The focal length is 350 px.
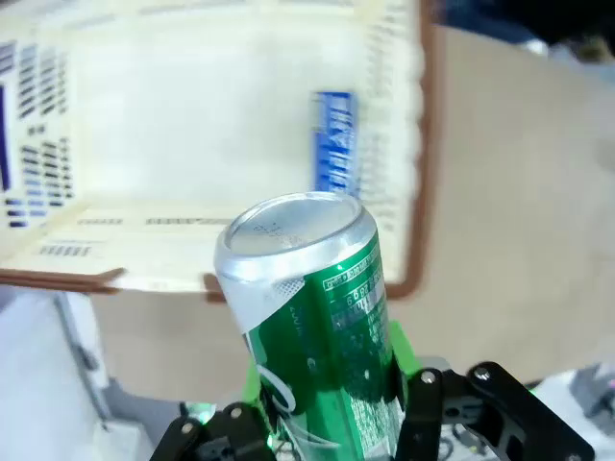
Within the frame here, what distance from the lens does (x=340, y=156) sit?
1.172ft

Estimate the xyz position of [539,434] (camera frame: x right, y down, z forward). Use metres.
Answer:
(0.066, 0.055, 0.069)

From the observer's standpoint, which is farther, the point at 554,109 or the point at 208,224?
the point at 554,109

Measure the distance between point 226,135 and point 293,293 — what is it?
32.8cm

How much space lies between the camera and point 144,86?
0.350 metres

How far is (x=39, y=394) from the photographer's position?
875 mm

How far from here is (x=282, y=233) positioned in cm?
10.1

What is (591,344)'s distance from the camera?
63.4 cm

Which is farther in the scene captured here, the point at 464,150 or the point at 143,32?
the point at 464,150

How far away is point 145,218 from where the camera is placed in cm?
35.7

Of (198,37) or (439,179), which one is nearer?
(198,37)

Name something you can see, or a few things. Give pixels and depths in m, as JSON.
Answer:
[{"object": "green can", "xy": [307, 298], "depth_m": 0.094}, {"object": "blue label", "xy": [333, 144], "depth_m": 0.355}]

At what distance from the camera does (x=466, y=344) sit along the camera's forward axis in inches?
21.80

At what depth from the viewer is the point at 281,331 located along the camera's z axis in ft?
0.327

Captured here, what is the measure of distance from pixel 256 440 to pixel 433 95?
0.677 ft

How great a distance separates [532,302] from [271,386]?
613 mm

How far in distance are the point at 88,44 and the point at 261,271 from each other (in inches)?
16.19

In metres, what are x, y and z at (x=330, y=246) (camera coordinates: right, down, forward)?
(0.008, 0.002, 0.092)
